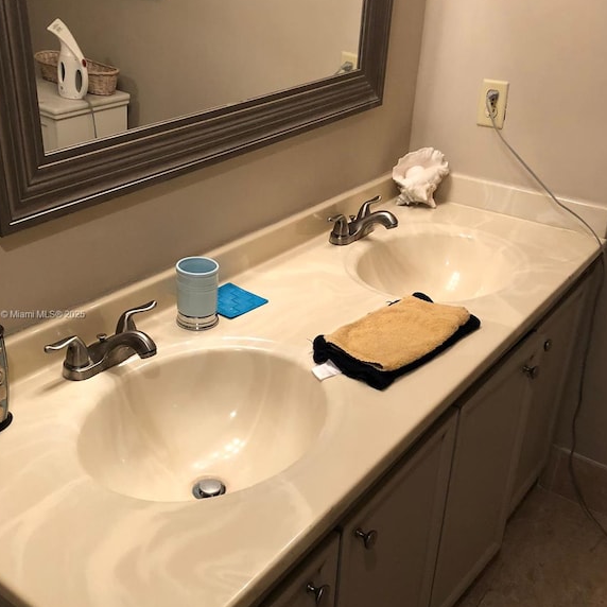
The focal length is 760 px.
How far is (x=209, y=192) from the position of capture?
146cm

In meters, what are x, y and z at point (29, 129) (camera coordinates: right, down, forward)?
(-0.39, -0.25, 1.07)

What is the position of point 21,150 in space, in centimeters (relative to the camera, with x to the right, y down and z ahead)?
(-40, -22, 106)

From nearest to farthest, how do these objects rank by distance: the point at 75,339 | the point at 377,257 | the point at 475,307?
the point at 75,339 → the point at 475,307 → the point at 377,257

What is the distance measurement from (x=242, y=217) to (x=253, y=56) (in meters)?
0.32

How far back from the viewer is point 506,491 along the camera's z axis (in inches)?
70.6

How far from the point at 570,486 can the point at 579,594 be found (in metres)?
0.35

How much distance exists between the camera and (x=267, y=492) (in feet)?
3.19

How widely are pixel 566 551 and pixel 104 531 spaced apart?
1.50 metres

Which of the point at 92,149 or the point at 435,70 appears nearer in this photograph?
the point at 92,149

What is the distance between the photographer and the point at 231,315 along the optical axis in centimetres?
140

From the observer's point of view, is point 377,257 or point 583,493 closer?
point 377,257

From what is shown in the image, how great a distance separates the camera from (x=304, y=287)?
1.54 metres

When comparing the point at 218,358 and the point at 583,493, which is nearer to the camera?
the point at 218,358

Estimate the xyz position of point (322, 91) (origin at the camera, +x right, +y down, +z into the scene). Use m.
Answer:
(0.04, -0.46, 1.67)

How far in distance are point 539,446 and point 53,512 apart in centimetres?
145

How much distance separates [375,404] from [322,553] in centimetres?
25

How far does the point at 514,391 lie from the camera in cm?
161

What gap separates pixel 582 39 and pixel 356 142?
55 cm

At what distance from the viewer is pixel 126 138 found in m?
1.24

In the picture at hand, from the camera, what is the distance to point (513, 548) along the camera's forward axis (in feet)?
6.61

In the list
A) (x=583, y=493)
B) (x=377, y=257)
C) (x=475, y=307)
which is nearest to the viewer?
(x=475, y=307)

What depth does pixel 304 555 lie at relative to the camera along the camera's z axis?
1.01m
